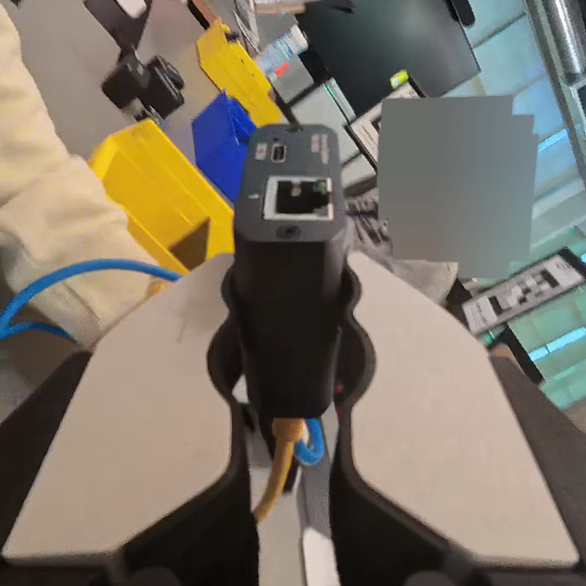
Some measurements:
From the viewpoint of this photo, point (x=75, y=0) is 95.3 centimetres away.
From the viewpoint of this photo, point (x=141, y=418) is 8.0 centimetres away.
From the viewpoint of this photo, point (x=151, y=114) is 91.3 centimetres away.
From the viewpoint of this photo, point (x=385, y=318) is 10.3 centimetres away.
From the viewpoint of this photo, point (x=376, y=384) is 8.7 centimetres away.
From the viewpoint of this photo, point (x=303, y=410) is 12.5 centimetres away.
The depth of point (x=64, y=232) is 38.3 centimetres.
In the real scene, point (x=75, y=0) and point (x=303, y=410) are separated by 106.7 centimetres, point to point.
